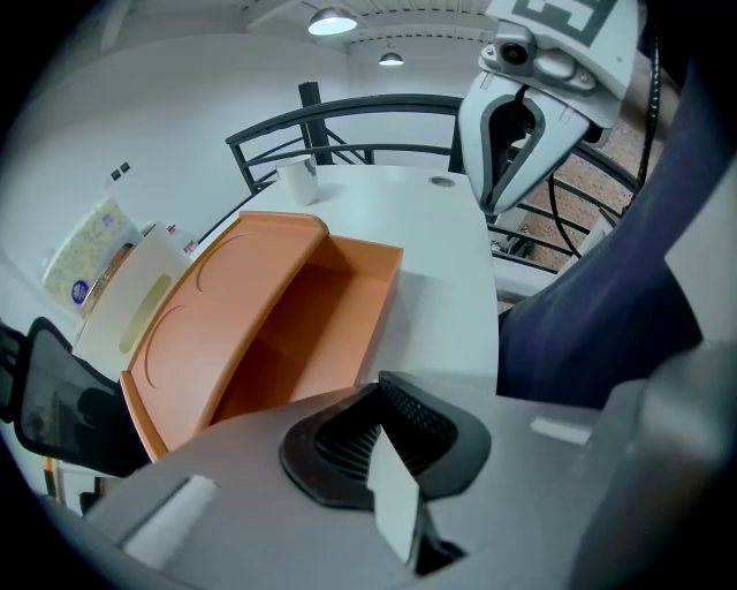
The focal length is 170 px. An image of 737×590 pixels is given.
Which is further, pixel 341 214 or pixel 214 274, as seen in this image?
pixel 341 214

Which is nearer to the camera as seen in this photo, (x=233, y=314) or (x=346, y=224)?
(x=233, y=314)

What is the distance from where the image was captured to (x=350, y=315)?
6.33 inches

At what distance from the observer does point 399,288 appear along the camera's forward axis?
0.182 meters

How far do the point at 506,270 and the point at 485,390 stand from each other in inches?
43.16

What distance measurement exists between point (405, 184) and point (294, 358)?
0.372 m

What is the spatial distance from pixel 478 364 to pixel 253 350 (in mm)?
203

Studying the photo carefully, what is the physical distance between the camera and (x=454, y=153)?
45.6cm

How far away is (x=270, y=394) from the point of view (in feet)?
0.428

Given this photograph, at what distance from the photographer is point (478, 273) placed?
0.624 ft

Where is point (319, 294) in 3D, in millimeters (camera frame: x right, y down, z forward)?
(-53, 1, 173)

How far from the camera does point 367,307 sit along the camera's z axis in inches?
6.50

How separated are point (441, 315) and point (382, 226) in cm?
15.5

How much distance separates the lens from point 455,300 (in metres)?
0.172

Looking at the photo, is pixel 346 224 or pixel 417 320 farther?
pixel 346 224

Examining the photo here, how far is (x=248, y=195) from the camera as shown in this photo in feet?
4.684

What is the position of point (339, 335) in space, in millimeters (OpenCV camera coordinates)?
(-29, 38, 152)

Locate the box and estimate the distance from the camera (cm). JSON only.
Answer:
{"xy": [220, 311], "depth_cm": 10.2}
